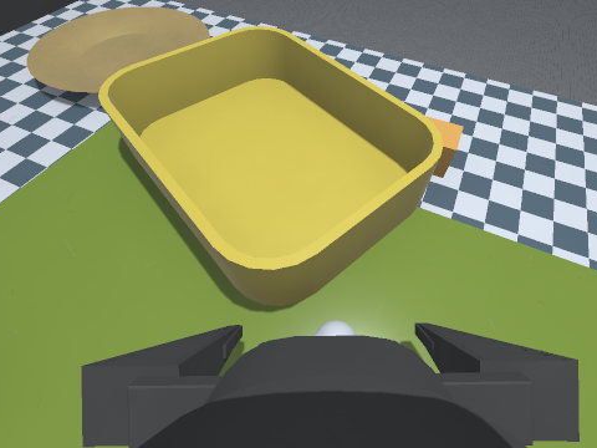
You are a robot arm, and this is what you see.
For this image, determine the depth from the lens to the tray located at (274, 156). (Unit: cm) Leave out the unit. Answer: 24.6
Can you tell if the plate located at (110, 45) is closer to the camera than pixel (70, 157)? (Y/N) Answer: N
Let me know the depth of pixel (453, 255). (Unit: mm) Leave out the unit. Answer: 192
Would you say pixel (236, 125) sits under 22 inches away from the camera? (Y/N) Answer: Y
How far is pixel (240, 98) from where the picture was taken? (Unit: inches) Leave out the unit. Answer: 11.4
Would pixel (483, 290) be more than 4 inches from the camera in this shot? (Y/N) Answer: Y
